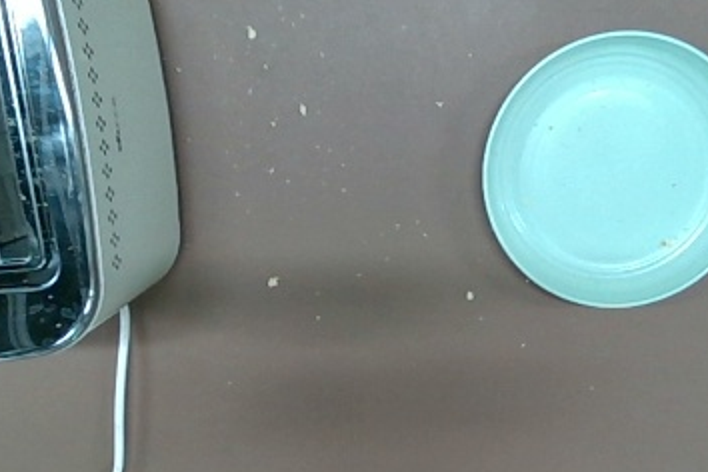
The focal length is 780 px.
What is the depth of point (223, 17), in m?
0.55
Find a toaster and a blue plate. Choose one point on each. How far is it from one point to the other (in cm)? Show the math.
Toaster: at (15, 23), depth ≈ 38.3 cm
Blue plate: at (623, 143), depth ≈ 56.4 cm
Difference across the image ≈ 35.7 cm
Depth difference = 56.4 - 38.3 = 18.1 cm
Total distance = sqrt(difference across the image^2 + depth difference^2) = sqrt(35.7^2 + 18.1^2) = 40.0 cm
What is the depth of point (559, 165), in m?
0.57
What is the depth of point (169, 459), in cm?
62.8
